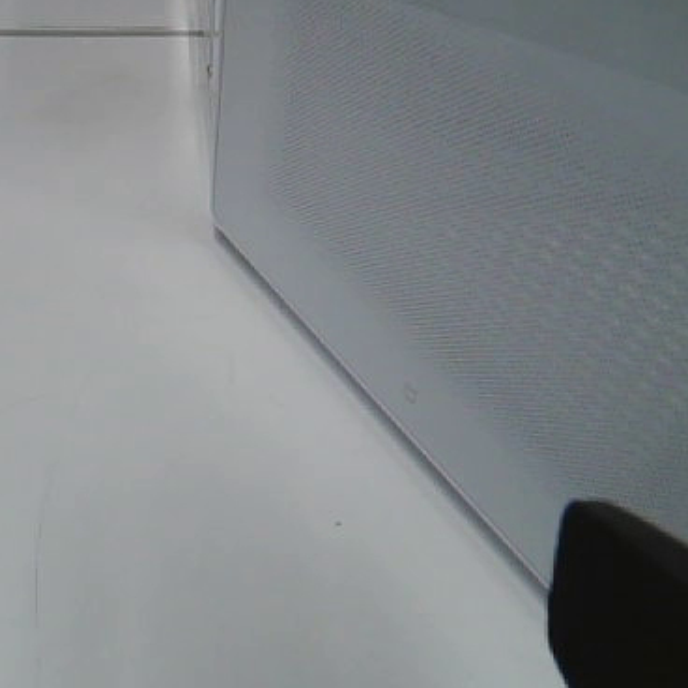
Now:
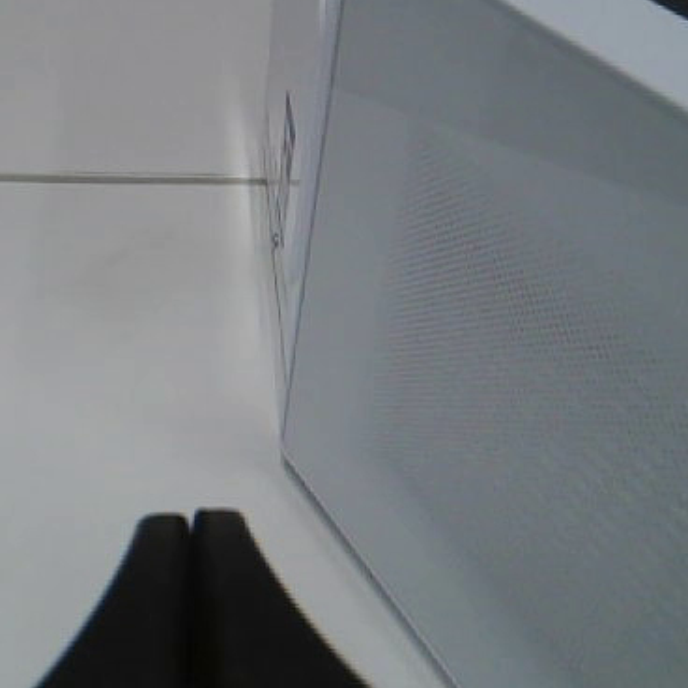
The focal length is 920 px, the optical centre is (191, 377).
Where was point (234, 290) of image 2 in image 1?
[175, 116]
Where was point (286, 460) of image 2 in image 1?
[217, 229]
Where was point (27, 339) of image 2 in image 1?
[1, 155]
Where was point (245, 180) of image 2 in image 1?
[185, 32]
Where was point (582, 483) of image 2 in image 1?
[405, 160]
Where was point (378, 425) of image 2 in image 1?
[279, 172]
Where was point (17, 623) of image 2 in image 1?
[5, 347]
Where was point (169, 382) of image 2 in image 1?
[121, 184]
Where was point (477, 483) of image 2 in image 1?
[344, 191]
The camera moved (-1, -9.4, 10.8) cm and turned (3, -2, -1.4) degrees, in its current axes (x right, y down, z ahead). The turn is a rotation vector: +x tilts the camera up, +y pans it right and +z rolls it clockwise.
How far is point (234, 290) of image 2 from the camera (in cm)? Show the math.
Match in image 1: (175, 116)
Lens distortion: small
With the camera's turn undone = (175, 116) rotated by (-3, 2, 1.4) degrees = (213, 167)
Parallax in y = 167 - 290 = -123 px
Pixels from centre = 167 - 377 = -210 px
Depth = (focal length · move down - pixels from centre · move ahead) / parallax = (920 · (-9.4) - (-210) · 10.8) / (-123) = (-8648 - (-2268)) / (-123) = -6380 / (-123) = 51.9 cm
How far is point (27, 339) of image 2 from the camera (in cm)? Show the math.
Match in image 1: (1, 155)
Lens distortion: small
With the camera's turn undone = (1, 155) rotated by (-3, 2, 1.4) degrees = (41, 203)
Parallax in y = 203 - 339 = -136 px
Pixels from centre = 203 - 377 = -174 px
Depth = (focal length · move down - pixels from centre · move ahead) / parallax = (920 · (-9.4) - (-174) · 10.8) / (-136) = (-8648 - (-1879.2)) / (-136) = -6768.8 / (-136) = 49.8 cm
